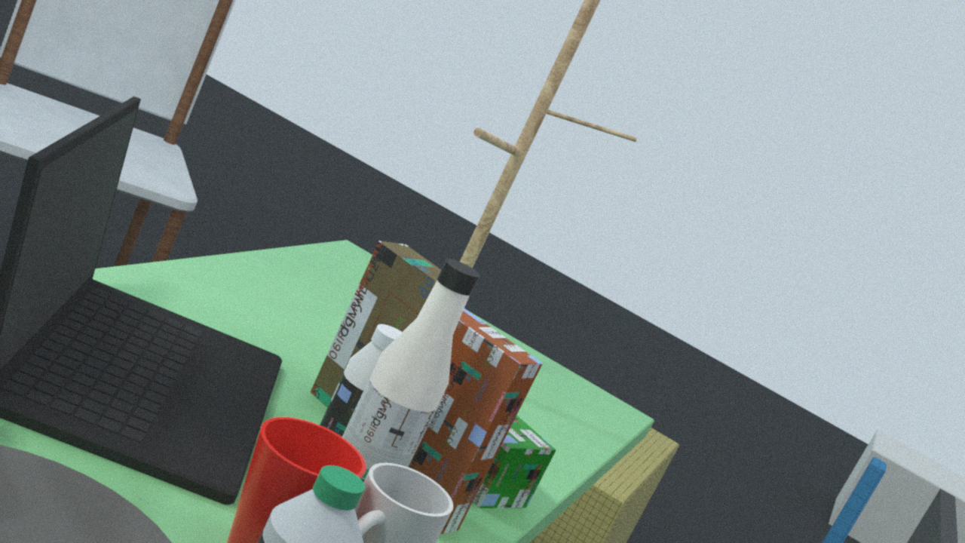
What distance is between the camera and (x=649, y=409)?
4.142 m

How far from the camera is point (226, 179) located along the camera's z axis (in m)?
4.453

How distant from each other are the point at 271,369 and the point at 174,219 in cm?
132.2

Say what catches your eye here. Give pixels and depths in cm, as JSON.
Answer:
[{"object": "bottle", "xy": [411, 375], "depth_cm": 94.1}]

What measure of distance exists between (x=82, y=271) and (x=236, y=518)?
38.0 centimetres

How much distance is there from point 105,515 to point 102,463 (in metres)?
0.095

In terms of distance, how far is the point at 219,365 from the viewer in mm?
1122

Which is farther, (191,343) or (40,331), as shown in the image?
(191,343)

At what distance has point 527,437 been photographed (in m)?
1.141

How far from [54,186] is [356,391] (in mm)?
310

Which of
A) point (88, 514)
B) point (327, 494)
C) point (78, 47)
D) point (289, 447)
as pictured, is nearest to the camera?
point (327, 494)

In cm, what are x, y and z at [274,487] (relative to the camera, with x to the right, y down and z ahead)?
(-14.3, 14.8, 81.3)

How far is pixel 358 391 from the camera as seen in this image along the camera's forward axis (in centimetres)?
104.7

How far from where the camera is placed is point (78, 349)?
1021 mm

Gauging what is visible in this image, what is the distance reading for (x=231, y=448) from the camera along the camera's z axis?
981 millimetres

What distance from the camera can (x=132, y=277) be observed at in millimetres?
1259

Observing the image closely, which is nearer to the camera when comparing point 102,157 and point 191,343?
point 102,157

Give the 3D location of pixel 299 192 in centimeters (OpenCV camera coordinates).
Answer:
(-73.0, -31.5, 474.8)
